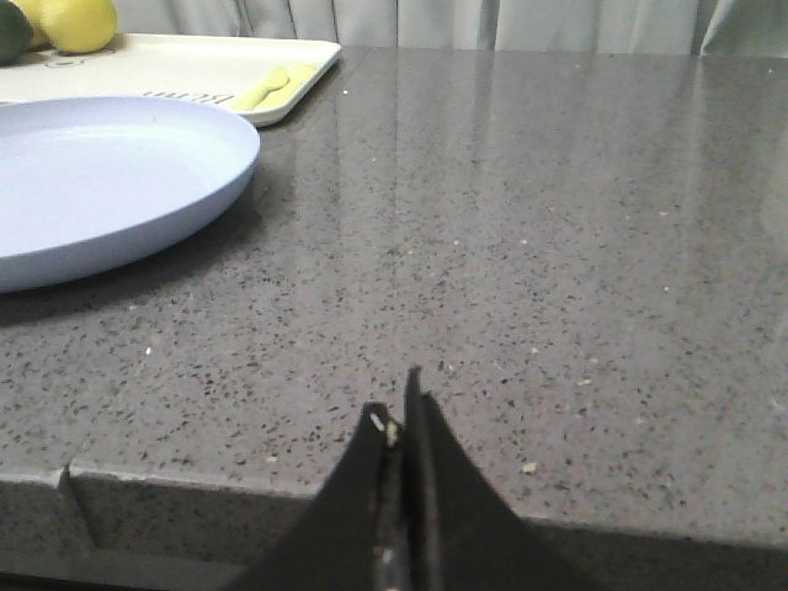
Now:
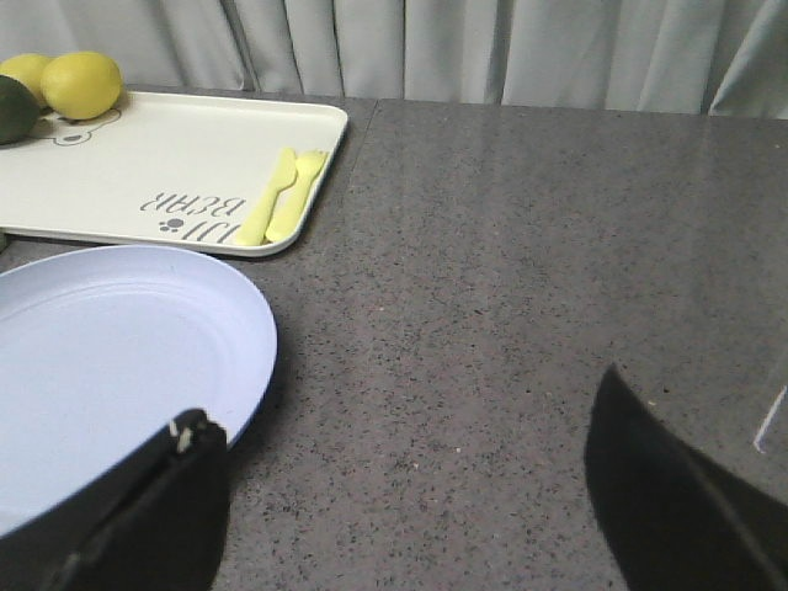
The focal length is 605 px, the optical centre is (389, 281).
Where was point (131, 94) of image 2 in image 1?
[125, 36]
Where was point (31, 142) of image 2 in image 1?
[22, 65]
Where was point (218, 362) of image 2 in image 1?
[198, 185]
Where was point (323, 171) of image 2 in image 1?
[314, 77]
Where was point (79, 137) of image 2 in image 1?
[71, 63]
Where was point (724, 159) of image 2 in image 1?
[718, 79]
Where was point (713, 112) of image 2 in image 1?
[704, 53]
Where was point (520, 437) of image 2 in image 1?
[522, 236]
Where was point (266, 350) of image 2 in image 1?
[249, 156]
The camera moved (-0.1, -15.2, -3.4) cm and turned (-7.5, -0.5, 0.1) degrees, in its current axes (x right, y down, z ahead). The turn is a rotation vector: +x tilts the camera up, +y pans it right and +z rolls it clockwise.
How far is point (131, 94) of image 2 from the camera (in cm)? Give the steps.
Match in image 1: (125, 36)
Lens distortion: small
With the camera's turn undone = (125, 36) rotated by (7.5, 0.5, -0.1) degrees = (114, -60)
Parallax in y = -60 - 94 = -154 px
Pixels from centre = -60 - 281 = -341 px
Depth = (focal length × move down - pixels from centre × move ahead) / parallax = (605 × (-15.2) - (-341) × (-3.4)) / (-154) = (-9196 - 1159.4) / (-154) = -10355.4 / (-154) = 67.2 cm
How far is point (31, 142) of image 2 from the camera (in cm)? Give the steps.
Match in image 1: (22, 65)
Lens distortion: small
With the camera's turn undone = (22, 65) rotated by (7.5, 0.5, -0.1) degrees = (8, -27)
Parallax in y = -27 - 142 = -169 px
Pixels from centre = -27 - 281 = -308 px
Depth = (focal length × move down - pixels from centre × move ahead) / parallax = (605 × (-15.2) - (-308) × (-3.4)) / (-169) = (-9196 - 1047.2) / (-169) = -10243.2 / (-169) = 60.6 cm
